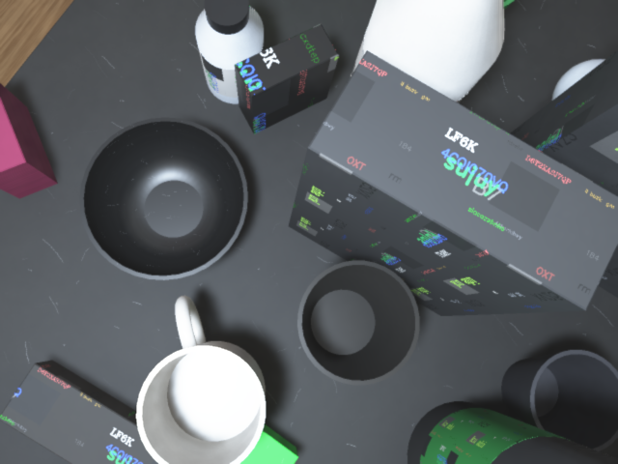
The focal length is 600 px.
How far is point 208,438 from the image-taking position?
0.472 m

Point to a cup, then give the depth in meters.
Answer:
(566, 395), 0.487 meters

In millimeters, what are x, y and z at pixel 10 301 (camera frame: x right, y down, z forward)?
(-239, 55, 481)

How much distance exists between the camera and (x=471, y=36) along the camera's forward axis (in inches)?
12.08

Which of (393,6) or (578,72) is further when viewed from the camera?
(578,72)

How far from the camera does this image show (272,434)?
46.0 centimetres

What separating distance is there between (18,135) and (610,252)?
39.6cm

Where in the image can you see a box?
(451, 202)

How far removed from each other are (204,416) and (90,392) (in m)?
0.088

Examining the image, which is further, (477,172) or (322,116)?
(322,116)

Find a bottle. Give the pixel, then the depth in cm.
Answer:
(227,43), 42.3 cm

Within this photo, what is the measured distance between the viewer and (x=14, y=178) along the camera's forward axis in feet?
1.471

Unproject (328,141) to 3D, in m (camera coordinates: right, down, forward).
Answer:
(0.009, -0.042, 0.279)

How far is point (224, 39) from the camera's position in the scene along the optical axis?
420mm

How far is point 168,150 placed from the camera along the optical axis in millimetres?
491

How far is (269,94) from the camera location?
1.453 ft

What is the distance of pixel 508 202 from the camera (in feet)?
0.921

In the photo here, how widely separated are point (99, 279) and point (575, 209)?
363mm

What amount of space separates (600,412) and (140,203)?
391 mm
